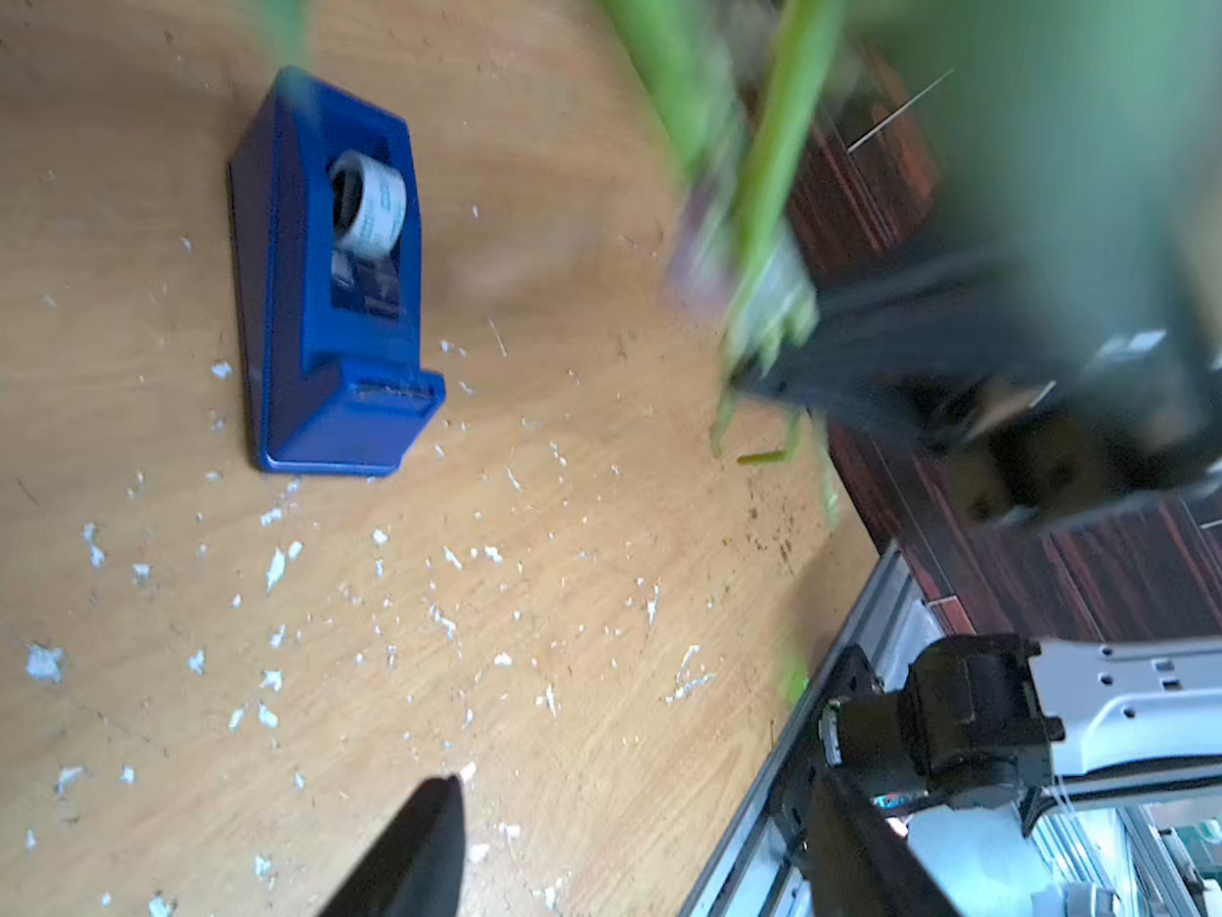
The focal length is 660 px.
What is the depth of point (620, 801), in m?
0.34
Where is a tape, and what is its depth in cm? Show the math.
Pixel: (371, 190)
Edges: (333, 208), (406, 201)
Apparent size = sqrt((406 - 333)^2 + (208 - 201)^2) = 73 px
Physical size ≈ 2.9 cm
Depth = focal length * physical size / apparent size = 660 * 2.9 / 73 = 26.2 cm
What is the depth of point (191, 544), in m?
0.24
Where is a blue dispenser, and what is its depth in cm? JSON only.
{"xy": [344, 397], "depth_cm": 24.3}
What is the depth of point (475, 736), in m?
0.30
